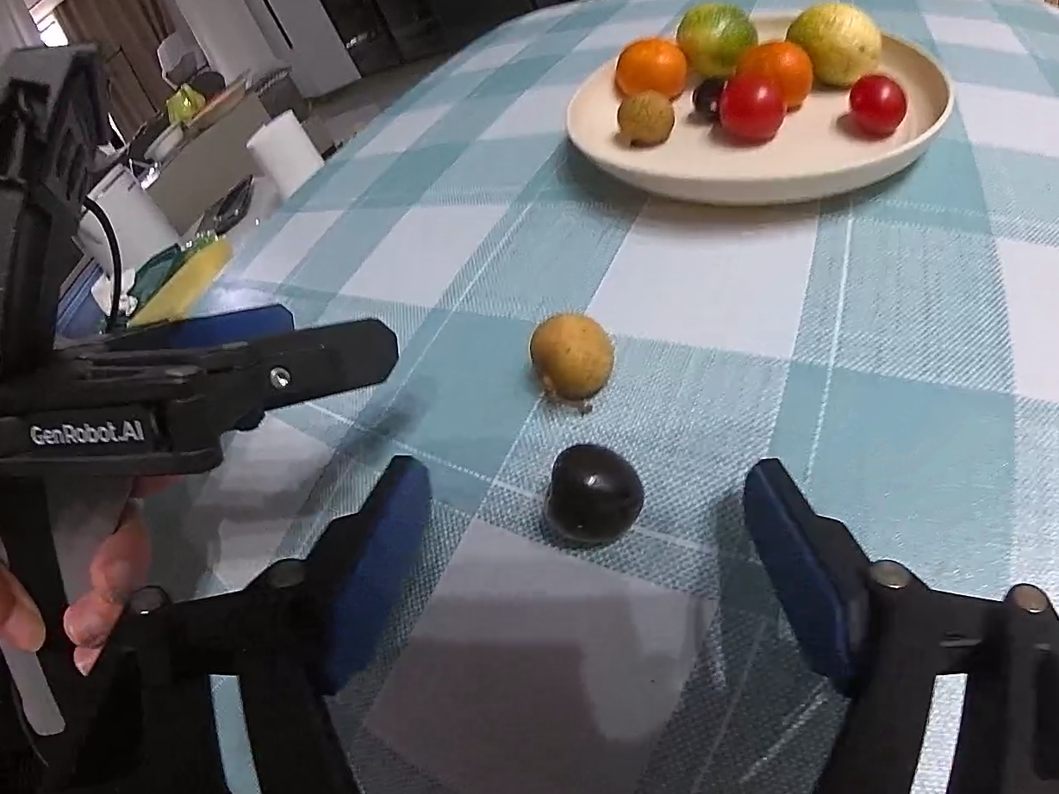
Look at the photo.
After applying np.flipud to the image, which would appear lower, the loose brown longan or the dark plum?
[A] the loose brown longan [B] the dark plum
A
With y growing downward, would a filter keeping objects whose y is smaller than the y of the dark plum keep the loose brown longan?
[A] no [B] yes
B
